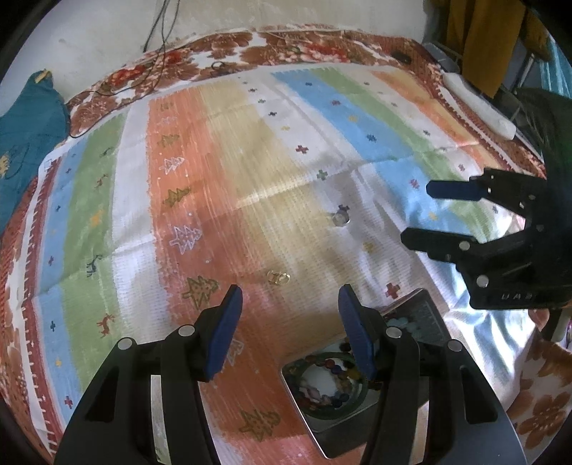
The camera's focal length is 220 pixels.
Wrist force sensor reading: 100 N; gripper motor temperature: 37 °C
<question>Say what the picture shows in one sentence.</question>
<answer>Black robotic grippers are positioned over a striped cloth with two small shiny items and a dark container on it.</answer>
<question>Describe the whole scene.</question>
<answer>A cloth with colourful stripes and small printed motifs is spread over a reddish floral fabric, with two small shiny items lying on it. A black open container holding round, bracelet-like items sits near the bottom. Black gripper fingers reach in from the bottom edge, and another black gripper comes in from the right.</answer>
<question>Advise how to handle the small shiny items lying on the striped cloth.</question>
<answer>Pinch gently with the fingertips.</answer>
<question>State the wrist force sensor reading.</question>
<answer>100 N</answer>
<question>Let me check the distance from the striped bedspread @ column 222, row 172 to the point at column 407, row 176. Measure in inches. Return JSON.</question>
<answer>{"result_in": 11.2}</answer>
